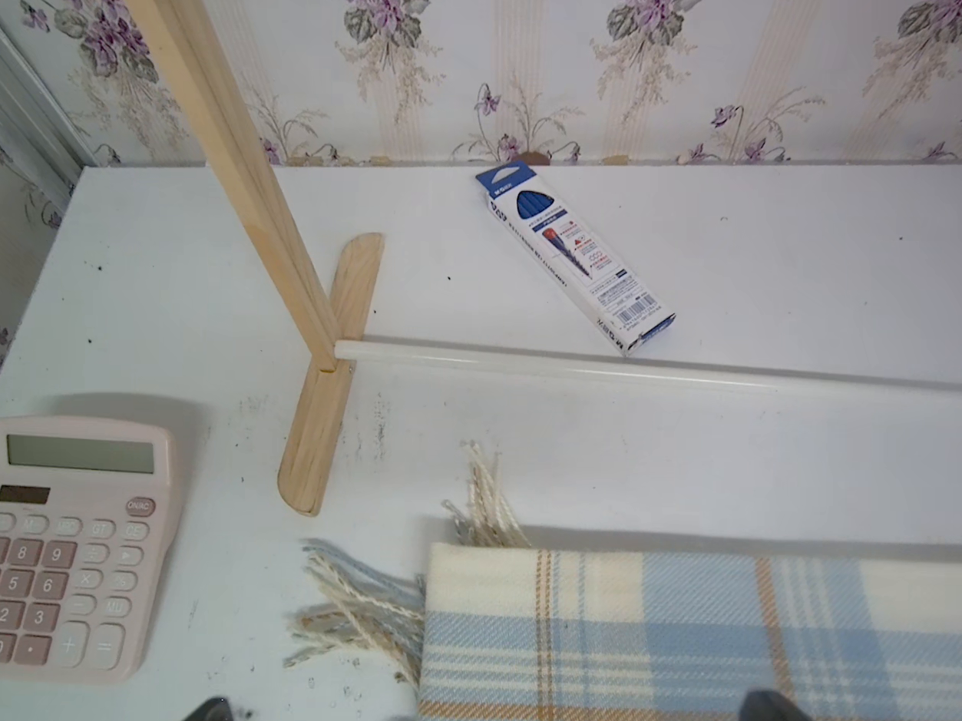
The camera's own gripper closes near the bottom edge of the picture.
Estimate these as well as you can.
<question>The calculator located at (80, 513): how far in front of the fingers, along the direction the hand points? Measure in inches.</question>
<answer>Something like 8 inches.</answer>
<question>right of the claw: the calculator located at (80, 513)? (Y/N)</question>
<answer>N.</answer>
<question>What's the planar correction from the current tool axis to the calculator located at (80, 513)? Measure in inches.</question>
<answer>It's 10 inches to the left and 4 inches down in the gripper's frame.</answer>
